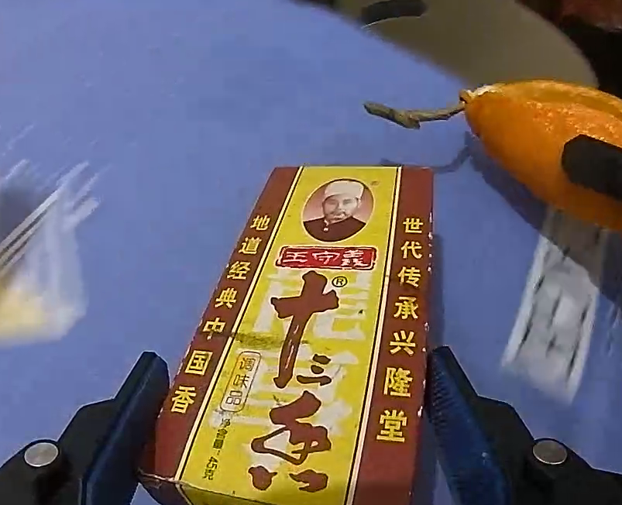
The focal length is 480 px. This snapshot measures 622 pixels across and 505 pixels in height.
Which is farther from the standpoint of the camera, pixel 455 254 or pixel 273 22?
pixel 273 22

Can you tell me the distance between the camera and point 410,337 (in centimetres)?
10.5

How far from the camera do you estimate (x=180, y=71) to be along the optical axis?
0.234m

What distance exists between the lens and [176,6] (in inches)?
10.73

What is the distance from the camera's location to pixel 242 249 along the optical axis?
0.442 feet

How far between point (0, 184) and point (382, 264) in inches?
6.90

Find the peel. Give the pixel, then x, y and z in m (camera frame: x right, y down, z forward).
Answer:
(551, 142), at (0.096, -0.043, 0.170)

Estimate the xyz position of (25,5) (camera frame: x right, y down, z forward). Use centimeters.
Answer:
(-21.1, -18.4, 27.4)

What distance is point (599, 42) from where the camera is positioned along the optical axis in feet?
2.324

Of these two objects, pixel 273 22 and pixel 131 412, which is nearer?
pixel 131 412

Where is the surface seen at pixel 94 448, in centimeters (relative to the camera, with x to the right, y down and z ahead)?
(-3.7, 3.4, 7.2)

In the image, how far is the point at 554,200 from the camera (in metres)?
0.181

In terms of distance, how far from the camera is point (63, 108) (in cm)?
21.4

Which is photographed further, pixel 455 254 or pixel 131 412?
pixel 455 254

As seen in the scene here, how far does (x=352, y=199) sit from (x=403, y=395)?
2.68 inches

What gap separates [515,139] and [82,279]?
18.0cm

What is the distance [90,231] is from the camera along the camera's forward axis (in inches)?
6.90

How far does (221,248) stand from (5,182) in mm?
111

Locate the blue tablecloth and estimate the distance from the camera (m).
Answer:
[154, 73], 0.233 m
